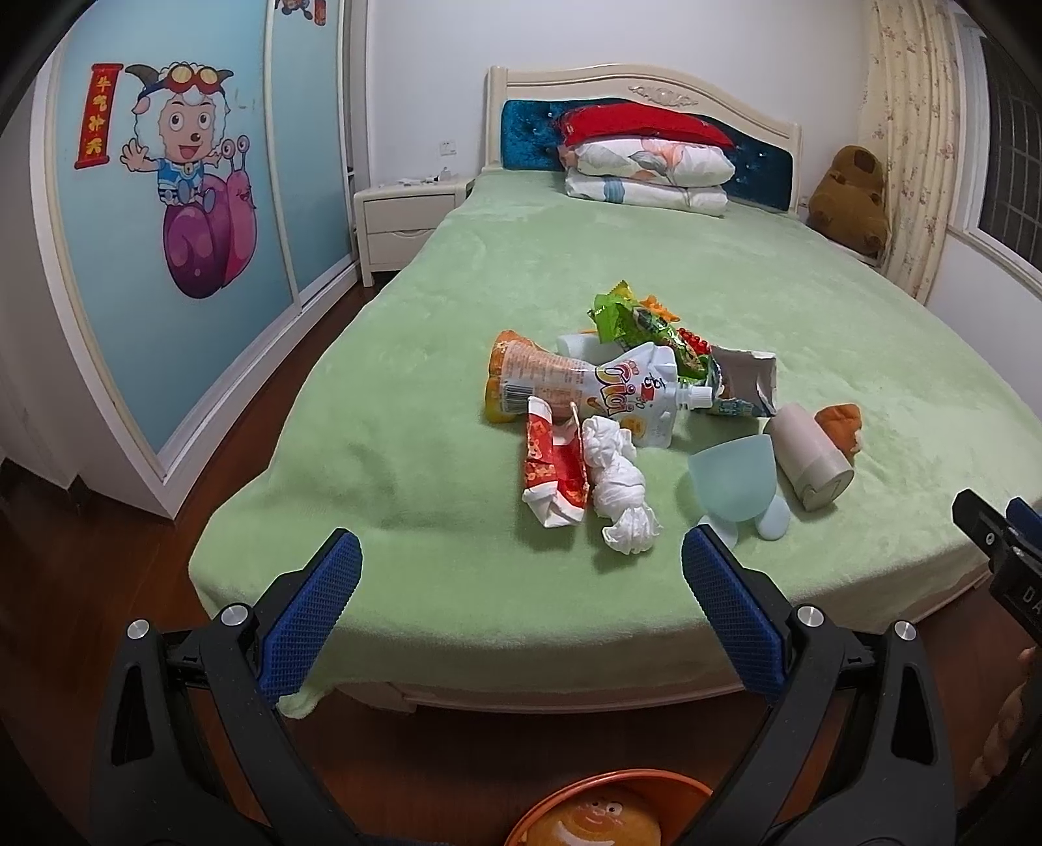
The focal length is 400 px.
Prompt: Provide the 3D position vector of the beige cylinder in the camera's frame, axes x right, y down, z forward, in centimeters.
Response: 21.2, 3.7, 22.7

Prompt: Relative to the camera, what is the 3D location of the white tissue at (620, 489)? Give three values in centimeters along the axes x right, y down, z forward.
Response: 5.9, 4.0, 23.5

